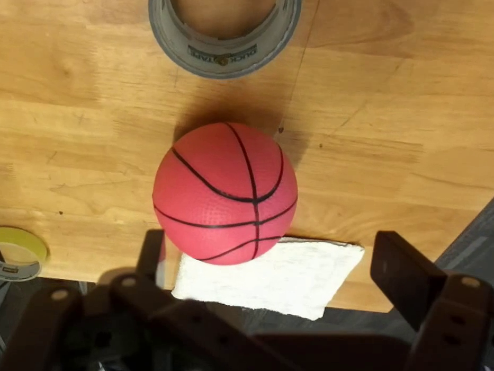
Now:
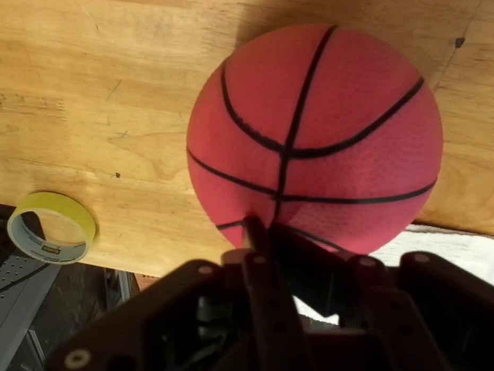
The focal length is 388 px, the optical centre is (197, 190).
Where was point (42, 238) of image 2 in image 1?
[1, 261]
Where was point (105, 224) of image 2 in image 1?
[54, 247]
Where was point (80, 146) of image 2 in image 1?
[29, 194]
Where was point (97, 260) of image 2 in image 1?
[51, 274]
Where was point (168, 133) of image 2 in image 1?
[97, 184]
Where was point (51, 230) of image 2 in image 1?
[8, 254]
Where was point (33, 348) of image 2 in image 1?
out of view
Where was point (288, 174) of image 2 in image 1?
moved
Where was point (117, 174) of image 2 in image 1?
[60, 212]
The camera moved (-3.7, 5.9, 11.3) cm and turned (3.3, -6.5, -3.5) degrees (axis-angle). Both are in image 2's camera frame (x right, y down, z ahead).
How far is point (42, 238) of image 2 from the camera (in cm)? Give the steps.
Match in image 1: (1, 261)
Lens distortion: small
Corrected for the turn = (1, 261) rotated by (-3.3, 6.5, 3.5) degrees = (47, 270)
Shift in y = 270 - 238 = 32 px
Pixels from centre = 270 - 190 = 80 px
Depth = (focal length * move down - pixels from centre * move ahead) / shift = (388 * 5.9 - 80 * 11.3) / 32 = (2289.2 - 904) / 32 = 1385.2 / 32 = 43.3 cm
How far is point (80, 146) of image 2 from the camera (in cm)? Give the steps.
Match in image 1: (29, 194)
Lens distortion: small
Corrected for the turn = (29, 194) rotated by (-3.3, 6.5, 3.5) degrees = (78, 207)
Shift in y = 207 - 146 = 61 px
Pixels from centre = 207 - 190 = 17 px
Depth = (focal length * move down - pixels from centre * move ahead) / shift = (388 * 5.9 - 17 * 11.3) / 61 = (2289.2 - 192.1) / 61 = 2097.1 / 61 = 34.4 cm
